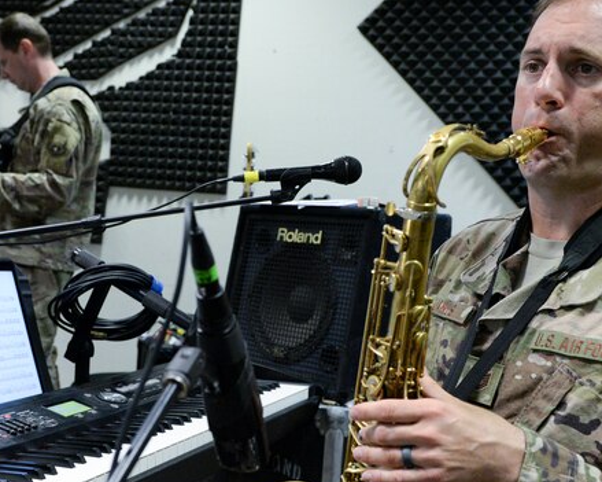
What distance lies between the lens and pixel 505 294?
1.47 metres

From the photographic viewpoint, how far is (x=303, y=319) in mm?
2410

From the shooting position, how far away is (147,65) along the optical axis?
4310 millimetres

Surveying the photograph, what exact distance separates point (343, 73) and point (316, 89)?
0.56ft

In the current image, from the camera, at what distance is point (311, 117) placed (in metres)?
3.97

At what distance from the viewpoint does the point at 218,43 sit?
4.16 meters

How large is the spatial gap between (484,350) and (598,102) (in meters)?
0.51

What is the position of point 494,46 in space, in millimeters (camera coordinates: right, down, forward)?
(932, -935, 3615)

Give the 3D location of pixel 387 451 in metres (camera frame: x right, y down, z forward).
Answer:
(0.12, 0.30, 1.03)

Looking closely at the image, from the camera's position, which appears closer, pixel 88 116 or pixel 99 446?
pixel 99 446

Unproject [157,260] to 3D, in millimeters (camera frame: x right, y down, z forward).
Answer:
(-808, 111, 4271)

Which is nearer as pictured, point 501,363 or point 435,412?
point 435,412

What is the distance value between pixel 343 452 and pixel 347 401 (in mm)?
153

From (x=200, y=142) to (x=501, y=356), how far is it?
10.1 feet

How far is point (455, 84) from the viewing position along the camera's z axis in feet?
12.1

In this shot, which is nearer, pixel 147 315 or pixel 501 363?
pixel 501 363

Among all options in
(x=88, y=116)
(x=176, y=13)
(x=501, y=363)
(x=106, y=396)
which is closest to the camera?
(x=501, y=363)

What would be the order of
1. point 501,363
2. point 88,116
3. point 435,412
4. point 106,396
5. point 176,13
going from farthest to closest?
point 176,13
point 88,116
point 106,396
point 501,363
point 435,412

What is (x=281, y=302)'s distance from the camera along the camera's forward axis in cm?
250

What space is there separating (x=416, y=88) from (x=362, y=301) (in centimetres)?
180

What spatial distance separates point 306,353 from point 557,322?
117cm

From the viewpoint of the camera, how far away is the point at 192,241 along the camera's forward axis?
2.48ft

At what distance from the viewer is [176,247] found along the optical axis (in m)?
4.24
